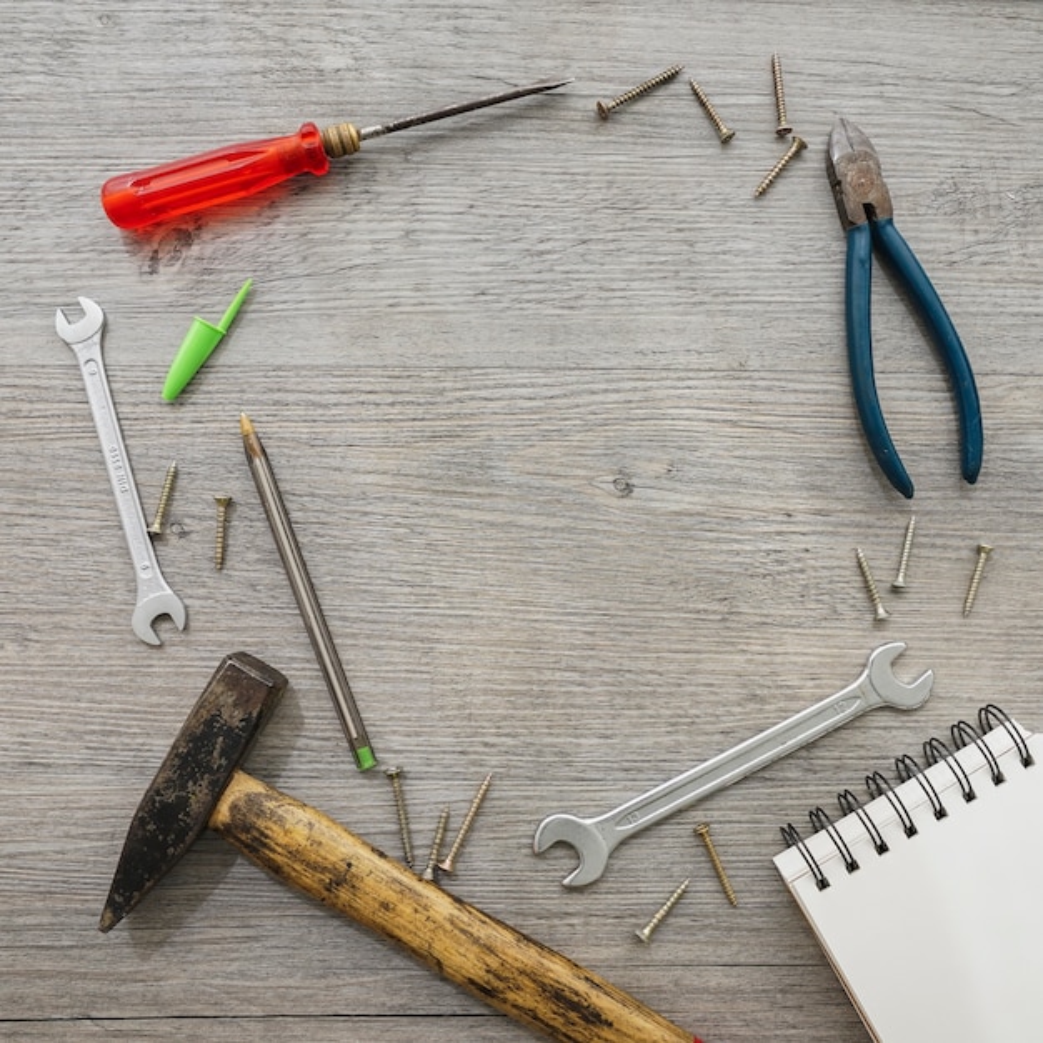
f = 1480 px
Jaw opening for the red handle screwdriver at (255, 165)?
[A] 0.02 metres
[B] 0.04 metres
-> [A]
Need the blue handled pliers at (893, 247)'s length.
[A] 0.15 metres
[B] 0.07 metres
[C] 0.33 metres
-> [A]
Estimate depth: the red handle screwdriver at (255, 165).
[A] 0.37 metres
[B] 0.87 metres
[C] 1.34 metres
[D] 0.57 metres
-> [D]
Measured side to side, is the wooden hammer handle at (430, 922) larger than 0.05 metres?
[A] No
[B] Yes
-> [A]
Which object is physically larger, the metal screw at (465, 825) or the open-end wrench at (730, 765)?
[A] the metal screw
[B] the open-end wrench
-> [B]
What's the spatial distance between the red handle screwdriver at (255, 165) and the open-end wrench at (730, 765)?
[A] 0.30 metres
[B] 0.06 metres
[C] 0.10 metres
[D] 0.17 metres
-> [A]
How far is the blue handled pliers at (893, 247) from where the picture was taken?
[A] 0.59 metres
[B] 0.31 metres
-> [A]
How far back from the lens is the metal screw at (465, 825)?
[A] 0.22 metres
[B] 0.91 metres
[C] 0.57 metres
[D] 0.36 metres
-> [C]
